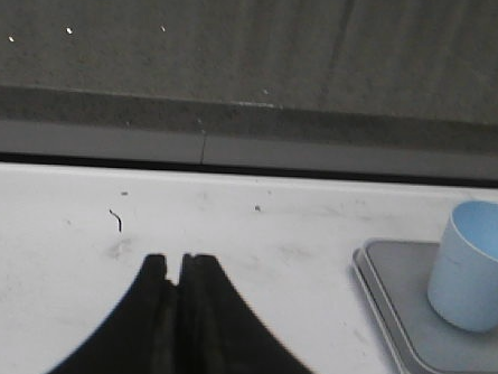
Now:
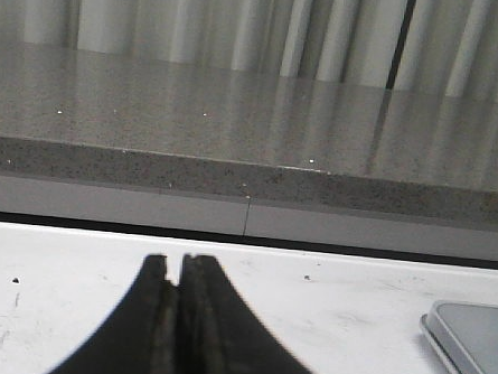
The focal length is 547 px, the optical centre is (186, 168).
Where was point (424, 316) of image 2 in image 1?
[356, 251]
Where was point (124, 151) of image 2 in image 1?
[80, 93]
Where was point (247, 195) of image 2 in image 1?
[203, 129]
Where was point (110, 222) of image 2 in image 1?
[71, 155]
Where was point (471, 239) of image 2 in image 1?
[412, 160]
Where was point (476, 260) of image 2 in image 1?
[415, 177]
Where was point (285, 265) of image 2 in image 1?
[238, 195]
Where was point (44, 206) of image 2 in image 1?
[4, 144]
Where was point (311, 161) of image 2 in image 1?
[266, 92]
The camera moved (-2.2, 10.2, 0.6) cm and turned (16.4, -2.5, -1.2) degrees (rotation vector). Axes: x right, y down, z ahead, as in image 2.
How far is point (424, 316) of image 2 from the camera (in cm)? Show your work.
Same point in image 1: (356, 251)
Lens distortion: small
Corrected for the turn = (356, 251) rotated by (-16.4, 2.5, 1.2) degrees = (396, 431)
Disparity in y = 431 − 316 = 115 px
Pixels from centre = 431 − 168 = 263 px
Depth = (focal length × move down − pixels from centre × move ahead) ÷ disparity = (547 × 10.2 − 263 × 0.6) ÷ 115 = (5579.4 − 157.8) ÷ 115 = 5421.6 ÷ 115 = 47.1 cm
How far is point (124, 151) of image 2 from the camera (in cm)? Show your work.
Same point in image 1: (80, 93)
Lens distortion: small
Corrected for the turn = (80, 93) rotated by (-16.4, 2.5, 1.2) degrees = (105, 249)
Disparity in y = 249 − 151 = 98 px
Pixels from centre = 249 − 168 = 81 px
Depth = (focal length × move down − pixels from centre × move ahead) ÷ disparity = (547 × 10.2 − 81 × 0.6) ÷ 98 = (5579.4 − 48.6) ÷ 98 = 5530.8 ÷ 98 = 56.4 cm
